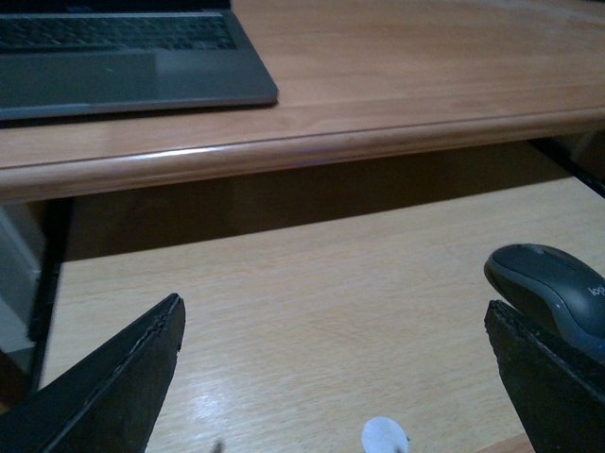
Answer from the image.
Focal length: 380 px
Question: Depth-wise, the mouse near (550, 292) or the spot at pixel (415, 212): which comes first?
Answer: The mouse near (550, 292).

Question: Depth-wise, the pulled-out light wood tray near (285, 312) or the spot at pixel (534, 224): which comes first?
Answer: The pulled-out light wood tray near (285, 312).

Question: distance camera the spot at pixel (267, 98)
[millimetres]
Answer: 278 mm.

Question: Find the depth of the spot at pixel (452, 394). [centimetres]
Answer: 21.9 cm.

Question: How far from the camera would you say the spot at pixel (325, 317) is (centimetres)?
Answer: 25.0 cm.

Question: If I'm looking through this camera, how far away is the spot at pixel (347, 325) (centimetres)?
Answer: 24.7 cm.

